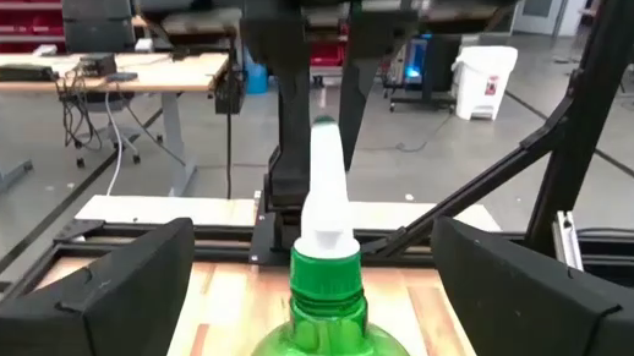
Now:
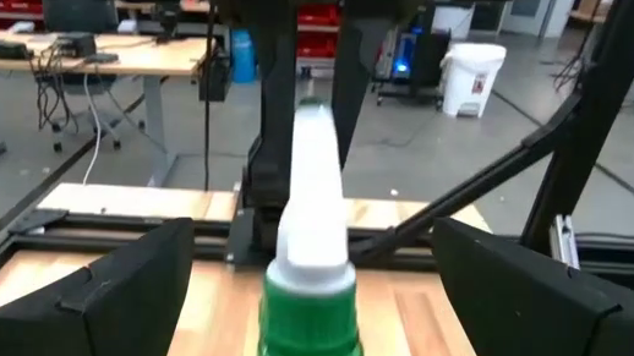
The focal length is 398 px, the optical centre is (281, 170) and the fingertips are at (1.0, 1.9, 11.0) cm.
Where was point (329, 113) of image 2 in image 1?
[337, 129]
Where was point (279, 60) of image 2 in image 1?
[299, 90]
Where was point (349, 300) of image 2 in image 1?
[355, 262]
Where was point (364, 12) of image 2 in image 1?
[360, 54]
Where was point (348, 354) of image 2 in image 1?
[355, 303]
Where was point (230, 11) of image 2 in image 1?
[260, 53]
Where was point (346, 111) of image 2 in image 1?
[349, 127]
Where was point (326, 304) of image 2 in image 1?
[337, 263]
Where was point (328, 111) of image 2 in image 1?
[336, 128]
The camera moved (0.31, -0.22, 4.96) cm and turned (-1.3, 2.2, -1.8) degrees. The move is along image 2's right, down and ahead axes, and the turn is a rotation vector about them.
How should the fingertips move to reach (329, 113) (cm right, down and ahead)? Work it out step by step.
Match in image 1: (337, 129)
Lens distortion: small
Without the rotation = (337, 129) rotated by (1.3, -2.2, 1.8) degrees = (323, 122)
Disparity in y = 122 - 113 = 9 px, too small to triangulate
Depth by eye ~ 14.3 cm
Right of the camera = (x - centre x) * depth / focal length = (329 - 281) * 14.3 / 398 = 1.7 cm
Down from the camera = (y - centre y) * depth / focal length = (113 - 170) * 14.3 / 398 = -2.0 cm
From the fingertips = (right, down, depth) - fingertips = (1.7, -2.0, 14.3) - (1.0, 1.9, 11.0) = (0.7, -3.9, 3.3) cm
Between the fingers? no
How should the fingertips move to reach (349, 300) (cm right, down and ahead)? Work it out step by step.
Match in image 1: (355, 262)
Lens distortion: small
Without the rotation = (355, 262) rotated by (1.3, -2.2, 1.8) degrees = (336, 254)
Disparity in y = 254 - 300 = -46 px
Pixels from centre = 254 - 170 = 84 px
Depth = (focal length * move down - pixels from centre * move ahead) / disparity = (398 * (-0.22) - 84 * 4.96) / (-46) = (-87.56 - 416.64) / (-46) = -504.2 / (-46) = 11.0 cm
Right of the camera = (x - centre x) * depth / focal length = (349 - 281) * 11.0 / 398 = 1.9 cm
Down from the camera = (y - centre y) * depth / focal length = (300 - 170) * 11.0 / 398 = 3.6 cm
From the fingertips = (right, down, depth) - fingertips = (1.9, 3.6, 11.0) - (1.0, 1.9, 11.0) = (0.9, 1.7, 0.0) cm
Between the fingers? maybe
